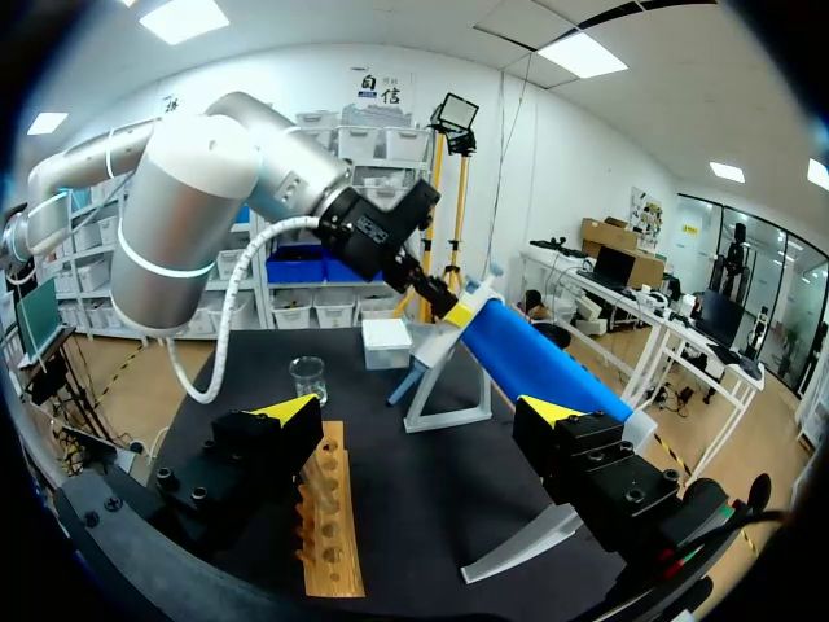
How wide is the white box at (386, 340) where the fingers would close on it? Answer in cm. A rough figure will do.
10 centimetres
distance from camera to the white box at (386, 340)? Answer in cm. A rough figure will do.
61 centimetres
